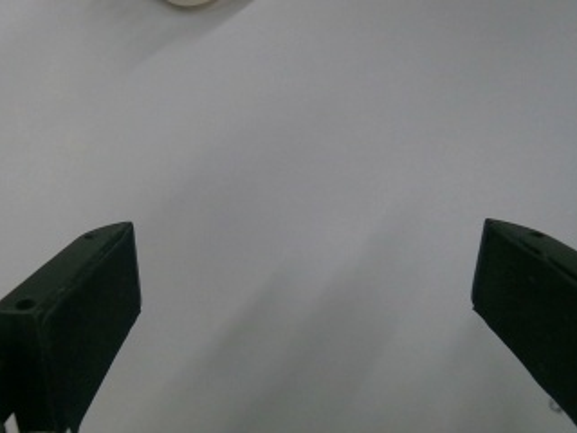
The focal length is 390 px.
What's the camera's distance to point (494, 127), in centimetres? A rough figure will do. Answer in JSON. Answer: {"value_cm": 17}
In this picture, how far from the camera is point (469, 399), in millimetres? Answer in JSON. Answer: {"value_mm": 120}
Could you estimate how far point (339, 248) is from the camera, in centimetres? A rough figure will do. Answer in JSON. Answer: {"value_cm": 15}
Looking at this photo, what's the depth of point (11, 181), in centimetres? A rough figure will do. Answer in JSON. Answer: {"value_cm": 18}
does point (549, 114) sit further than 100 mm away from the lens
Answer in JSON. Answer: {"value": true}
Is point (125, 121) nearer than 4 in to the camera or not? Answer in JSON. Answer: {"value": false}
